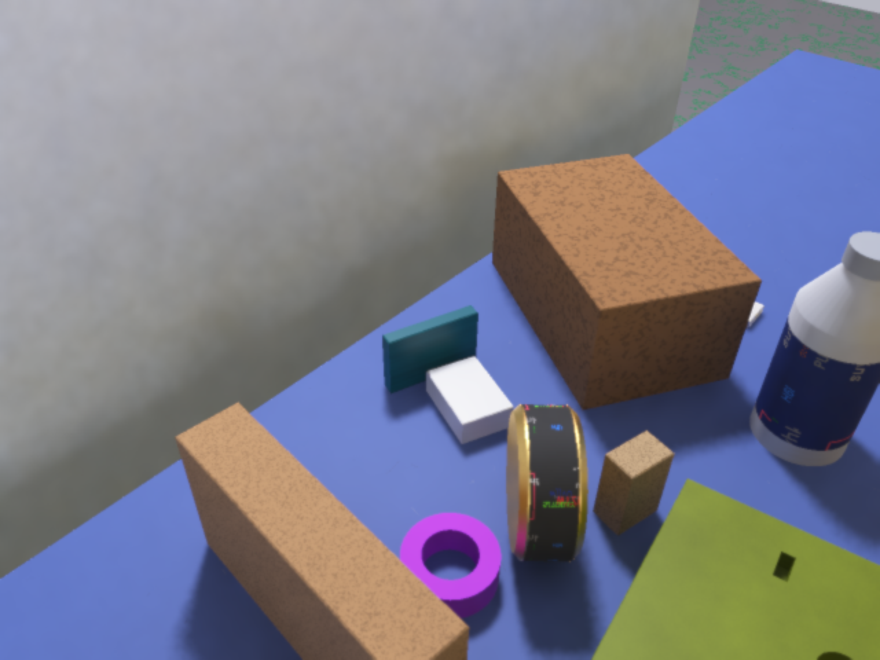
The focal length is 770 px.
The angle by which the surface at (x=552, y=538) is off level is 82 deg.
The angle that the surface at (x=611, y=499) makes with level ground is 90 deg.
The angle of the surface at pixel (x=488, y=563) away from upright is 90 deg.
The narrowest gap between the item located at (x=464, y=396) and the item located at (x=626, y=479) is 8.2cm.
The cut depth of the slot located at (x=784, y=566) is 1.1cm.
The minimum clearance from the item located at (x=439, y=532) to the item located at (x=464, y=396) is 6.9cm.
